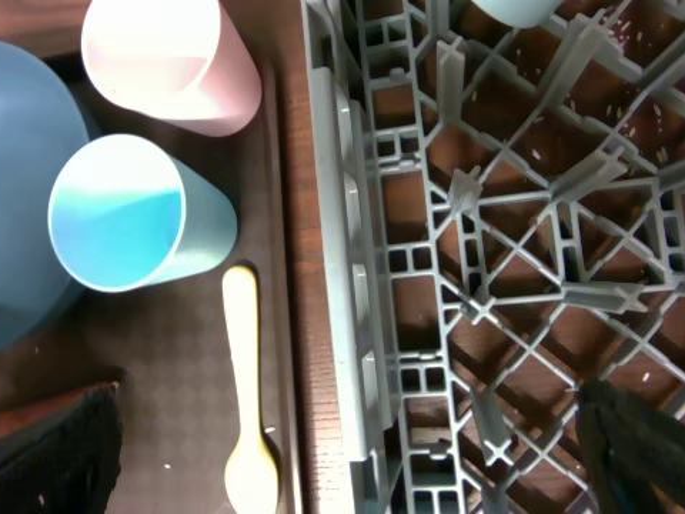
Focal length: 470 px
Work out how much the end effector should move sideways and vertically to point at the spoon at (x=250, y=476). left: 5.5cm, down: 16.9cm
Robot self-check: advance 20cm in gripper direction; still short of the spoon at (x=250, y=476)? no
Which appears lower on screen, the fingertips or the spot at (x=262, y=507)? the spot at (x=262, y=507)
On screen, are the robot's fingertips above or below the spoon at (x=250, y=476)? above
